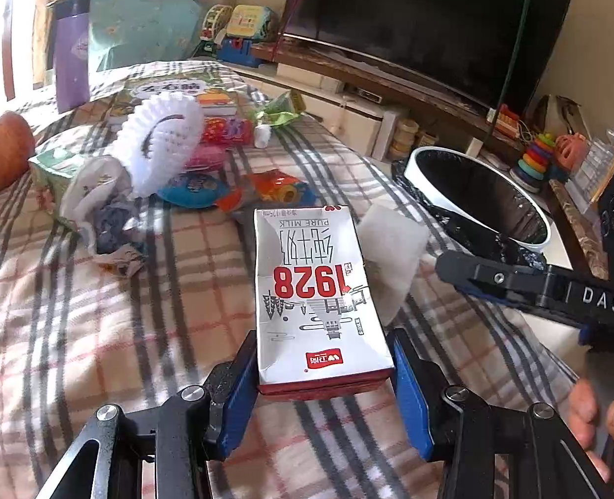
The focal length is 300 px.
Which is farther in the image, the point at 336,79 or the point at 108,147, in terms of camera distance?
the point at 336,79

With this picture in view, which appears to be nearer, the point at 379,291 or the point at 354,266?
the point at 354,266

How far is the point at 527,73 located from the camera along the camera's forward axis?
2.656 ft

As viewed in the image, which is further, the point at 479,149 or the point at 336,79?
the point at 336,79

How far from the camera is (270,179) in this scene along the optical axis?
0.187 metres

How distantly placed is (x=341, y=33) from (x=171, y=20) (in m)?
0.947

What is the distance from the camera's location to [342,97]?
1.163 m

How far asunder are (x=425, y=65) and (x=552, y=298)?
1302mm

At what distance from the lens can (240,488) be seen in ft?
0.333

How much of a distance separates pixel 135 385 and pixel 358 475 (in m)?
0.119

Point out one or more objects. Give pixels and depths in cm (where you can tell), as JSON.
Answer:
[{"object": "tissue pack", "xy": [50, 171]}, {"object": "TV", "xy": [418, 13], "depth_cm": 91.8}, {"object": "bin", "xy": [480, 196], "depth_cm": 40.2}, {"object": "apple", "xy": [0, 157]}, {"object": "white foam fruit net", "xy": [161, 147]}, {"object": "purple bottle", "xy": [69, 58]}]

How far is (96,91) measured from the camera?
1.262 ft

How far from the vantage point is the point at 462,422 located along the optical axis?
0.197 ft

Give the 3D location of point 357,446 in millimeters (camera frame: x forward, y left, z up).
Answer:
(127, -24, -98)

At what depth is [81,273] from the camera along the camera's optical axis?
161 mm

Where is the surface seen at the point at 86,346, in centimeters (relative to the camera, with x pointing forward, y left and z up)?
(12.9, 12.1, -5.1)

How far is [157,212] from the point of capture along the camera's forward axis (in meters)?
0.212

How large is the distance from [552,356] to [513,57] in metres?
1.140
